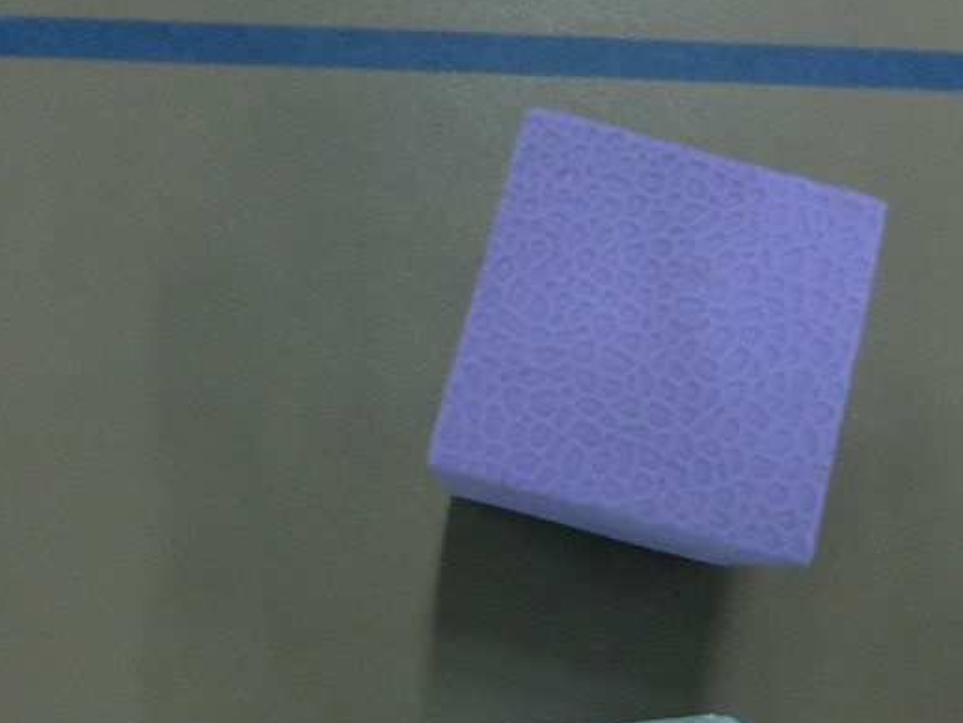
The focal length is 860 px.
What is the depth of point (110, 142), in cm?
19.9
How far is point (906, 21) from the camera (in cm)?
21.0
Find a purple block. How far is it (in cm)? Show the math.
Position in the image: (649, 386)
Edge pixels: (475, 295), (845, 395)
Apparent size = √((845 − 475)² + (395 − 295)²) = 383 px
Real size ≈ 6.1 cm
Distance from the camera = focal length × real size / apparent size = 860 × 6.1 / 383 = 13.7 cm
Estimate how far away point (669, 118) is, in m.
0.205
